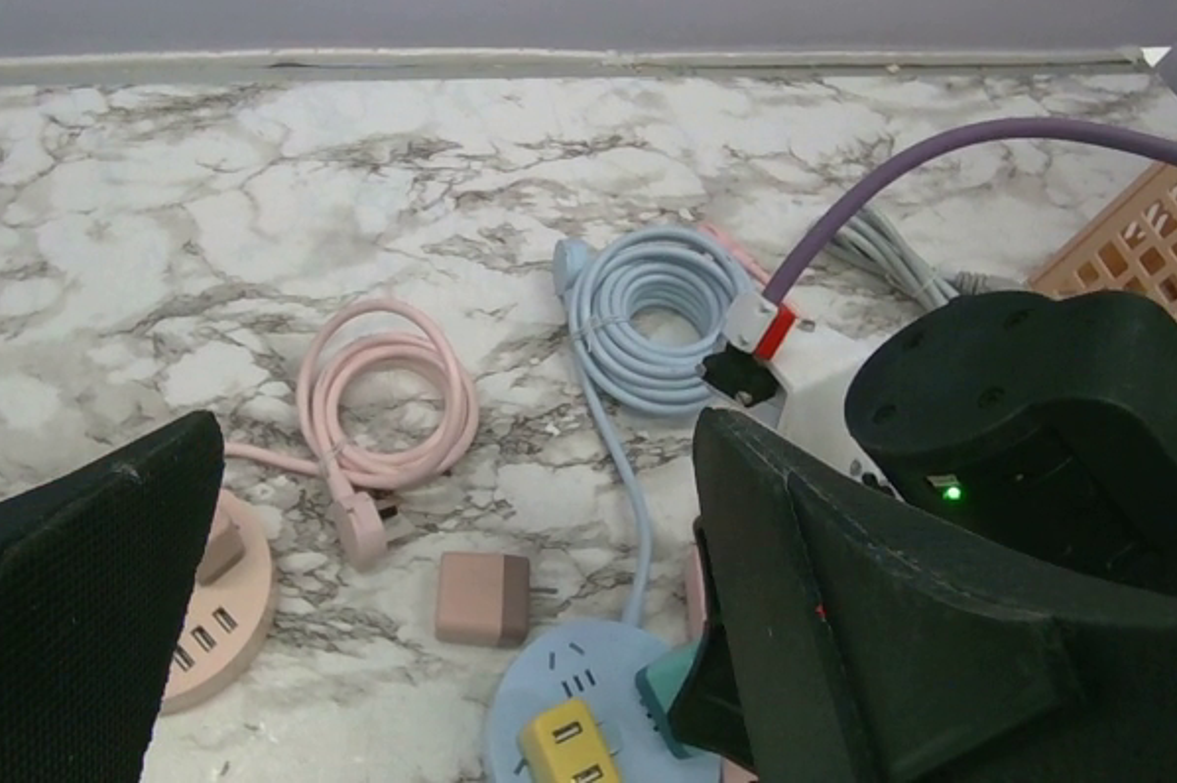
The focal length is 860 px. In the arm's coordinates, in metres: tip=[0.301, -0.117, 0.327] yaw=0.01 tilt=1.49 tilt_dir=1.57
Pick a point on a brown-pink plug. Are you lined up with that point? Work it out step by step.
Brown-pink plug: pixel (479, 597)
Spot straight below the gripper: (400, 735)
Gap right in the picture ≈ 0.034 m
Gap up in the picture ≈ 0.059 m
Picture right, in the arm's axes = (cos(yaw), sin(yaw)) = (cos(0.01), sin(0.01)) = (1.000, 0.010)
Picture up, in the arm's axes = (-sin(yaw), cos(yaw)) = (-0.010, 1.000)
Move = gap right × picture right + gap up × picture up = 0.034 × (1.000, 0.010) + 0.059 × (-0.010, 1.000) = (0.033, 0.059) m
Goal = tip + move = (0.301, -0.117) + (0.033, 0.059) = (0.334, -0.058) m
Distance to move = √(0.033² + 0.059²) = 0.068 m
Lined up (within 0.02 m)? 0.068 ≥ 0.02, so no
